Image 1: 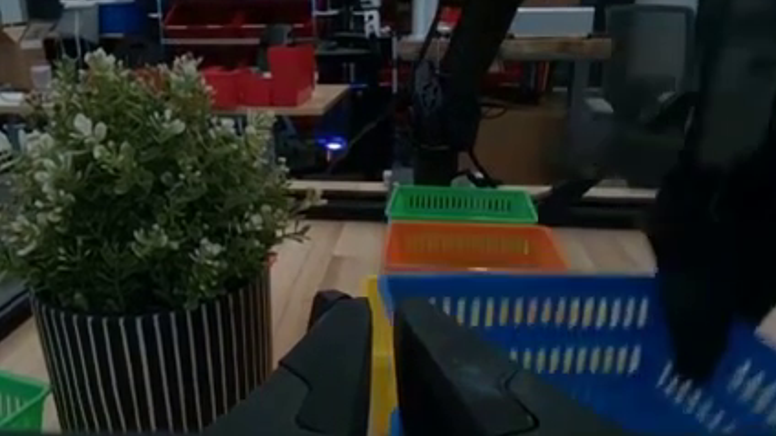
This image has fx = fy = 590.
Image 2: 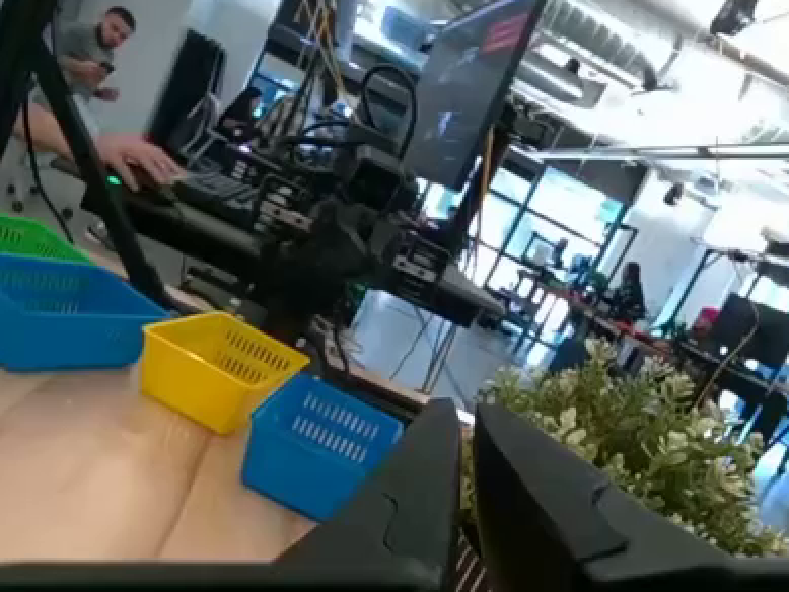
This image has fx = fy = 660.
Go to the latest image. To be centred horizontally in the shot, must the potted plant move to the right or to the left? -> Left
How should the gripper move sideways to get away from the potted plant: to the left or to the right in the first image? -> Right
